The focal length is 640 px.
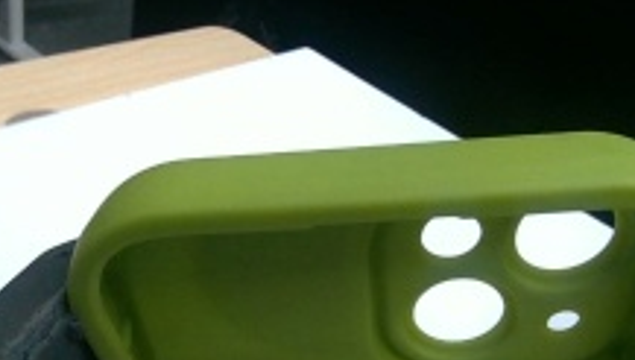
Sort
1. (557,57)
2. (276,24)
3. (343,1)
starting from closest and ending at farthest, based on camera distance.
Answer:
(557,57)
(343,1)
(276,24)

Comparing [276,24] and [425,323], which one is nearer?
[425,323]

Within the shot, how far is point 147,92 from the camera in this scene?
0.441m

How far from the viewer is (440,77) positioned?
113.5 centimetres

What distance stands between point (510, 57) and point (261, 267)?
999mm

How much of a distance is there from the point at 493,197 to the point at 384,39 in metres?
1.212

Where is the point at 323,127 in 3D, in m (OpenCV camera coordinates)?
(0.004, -0.037, 0.464)

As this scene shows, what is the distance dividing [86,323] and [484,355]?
0.175ft

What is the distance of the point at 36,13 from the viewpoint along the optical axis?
2.014 m

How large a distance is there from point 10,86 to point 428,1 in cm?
83.8

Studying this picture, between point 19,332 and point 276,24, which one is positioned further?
point 276,24

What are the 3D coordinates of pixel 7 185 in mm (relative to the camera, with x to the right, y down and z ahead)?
(-160, 3, 329)

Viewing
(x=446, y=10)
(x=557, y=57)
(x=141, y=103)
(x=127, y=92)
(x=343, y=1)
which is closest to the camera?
(x=141, y=103)

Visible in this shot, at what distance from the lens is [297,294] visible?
0.081 meters

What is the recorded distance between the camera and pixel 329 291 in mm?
81

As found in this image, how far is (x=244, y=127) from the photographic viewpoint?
1.430 ft

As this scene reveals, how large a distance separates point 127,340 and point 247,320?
0.60 inches

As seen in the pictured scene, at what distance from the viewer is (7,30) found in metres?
1.743

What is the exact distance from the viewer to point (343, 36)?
135.2 centimetres

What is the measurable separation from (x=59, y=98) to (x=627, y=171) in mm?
439

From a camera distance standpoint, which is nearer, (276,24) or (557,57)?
(557,57)

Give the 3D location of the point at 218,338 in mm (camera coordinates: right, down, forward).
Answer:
(-13, 21, 84)

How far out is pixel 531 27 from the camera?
0.967 meters
